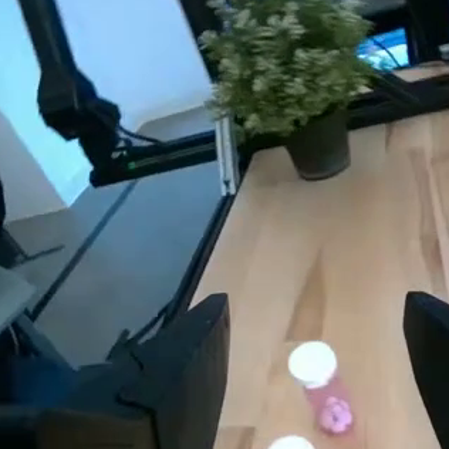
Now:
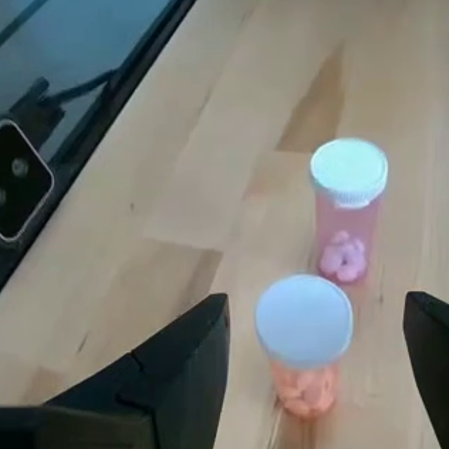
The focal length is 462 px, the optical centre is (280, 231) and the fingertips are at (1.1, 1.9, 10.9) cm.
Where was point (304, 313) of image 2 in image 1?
out of view
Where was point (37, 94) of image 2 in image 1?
[123, 340]
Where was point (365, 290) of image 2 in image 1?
[354, 437]
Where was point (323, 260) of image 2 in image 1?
[321, 421]
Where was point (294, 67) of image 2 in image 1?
[291, 274]
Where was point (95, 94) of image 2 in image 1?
[159, 325]
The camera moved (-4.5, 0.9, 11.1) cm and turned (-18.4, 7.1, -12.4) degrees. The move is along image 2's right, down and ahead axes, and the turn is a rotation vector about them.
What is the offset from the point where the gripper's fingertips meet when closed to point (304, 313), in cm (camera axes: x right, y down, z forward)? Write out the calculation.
Match in image 1: out of view, so can't triangulate
Depth ~ 12.5 cm
Right of the camera = (x - centre x) * depth / focal length = (304 - 280) * 12.5 / 462 = 0.6 cm
Down from the camera = (y - centre y) * depth / focal length = (313 - 231) * 12.5 / 462 = 2.2 cm
Offset = (right, down, depth) - fingertips = (0.6, 2.2, 12.5) - (1.1, 1.9, 10.9) = (-0.5, 0.3, 1.6) cm
Would the fingertips close on that exact spot? maybe
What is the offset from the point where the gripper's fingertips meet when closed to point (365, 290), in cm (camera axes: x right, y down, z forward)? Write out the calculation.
Match in image 1: (354, 437)
Lens distortion: small
Corrected for the turn = (354, 437) rotated by (18.4, -7.1, 12.4) degrees = (266, 281)
Disparity in x = 266 - 365 = -99 px
Pixels from centre = 266 - 280 = -14 px
Depth = (focal length * move right - pixels from centre * move ahead) / disparity = (462 * (-4.5) - (-14) * 11.1) / (-99) = (-2079 - (-155.4)) / (-99) = -1923.6 / (-99) = 19.4 cm
Right of the camera = (x - centre x) * depth / focal length = (365 - 280) * 19.4 / 462 = 3.6 cm
Down from the camera = (y - centre y) * depth / focal length = (290 - 231) * 19.4 / 462 = 2.5 cm
Offset = (right, down, depth) - fingertips = (3.6, 2.5, 19.4) - (1.1, 1.9, 10.9) = (2.5, 0.6, 8.5) cm
Would the fingertips close on that exact spot? no
